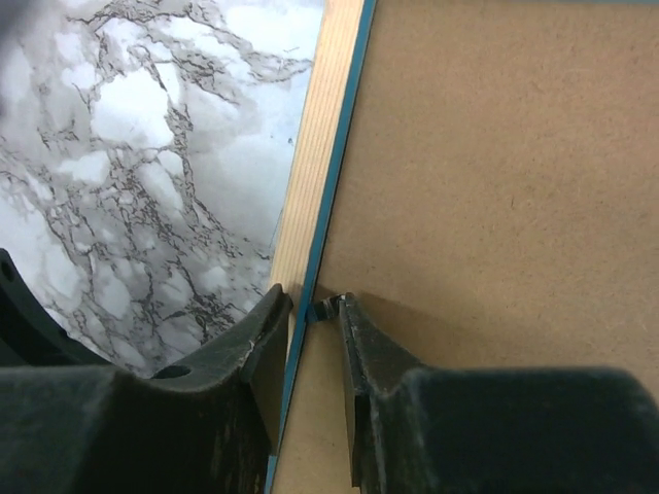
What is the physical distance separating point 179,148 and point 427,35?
12.4 cm

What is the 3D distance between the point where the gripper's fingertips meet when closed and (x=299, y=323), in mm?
15

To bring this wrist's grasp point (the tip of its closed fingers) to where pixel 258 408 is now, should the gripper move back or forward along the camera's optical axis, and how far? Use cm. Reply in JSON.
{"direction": "back", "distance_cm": 6.3}

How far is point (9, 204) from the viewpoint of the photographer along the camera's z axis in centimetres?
24.9

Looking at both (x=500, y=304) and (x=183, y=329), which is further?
(x=183, y=329)

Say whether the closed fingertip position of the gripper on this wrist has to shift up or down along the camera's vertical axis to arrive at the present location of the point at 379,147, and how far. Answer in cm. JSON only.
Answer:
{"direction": "up", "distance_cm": 5.7}

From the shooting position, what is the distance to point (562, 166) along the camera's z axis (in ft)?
0.407

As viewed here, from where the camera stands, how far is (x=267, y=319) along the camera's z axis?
11.1 centimetres

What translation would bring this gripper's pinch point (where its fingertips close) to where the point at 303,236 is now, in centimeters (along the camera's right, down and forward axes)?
(-0.5, -2.5, 0.1)

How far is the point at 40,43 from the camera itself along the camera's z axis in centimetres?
22.9

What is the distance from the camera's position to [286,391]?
0.538 ft

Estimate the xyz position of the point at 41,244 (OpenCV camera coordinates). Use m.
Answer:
(-0.174, -0.003, 0.239)

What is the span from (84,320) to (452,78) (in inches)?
8.93

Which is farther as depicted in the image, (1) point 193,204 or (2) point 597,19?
(1) point 193,204

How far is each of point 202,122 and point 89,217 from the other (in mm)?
91

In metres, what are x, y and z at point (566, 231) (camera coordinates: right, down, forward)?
(0.073, -0.006, 0.125)

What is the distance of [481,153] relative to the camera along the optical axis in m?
0.133

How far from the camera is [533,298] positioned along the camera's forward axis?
0.129 metres

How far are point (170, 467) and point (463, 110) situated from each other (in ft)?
0.425

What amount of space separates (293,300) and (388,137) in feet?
0.228

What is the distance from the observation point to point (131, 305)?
0.700 feet

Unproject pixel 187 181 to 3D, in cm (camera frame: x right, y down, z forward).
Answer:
(-7.0, -3.3, 19.4)

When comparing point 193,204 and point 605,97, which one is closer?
point 605,97

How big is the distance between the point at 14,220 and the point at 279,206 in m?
0.189

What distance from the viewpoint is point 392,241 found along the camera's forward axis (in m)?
0.146
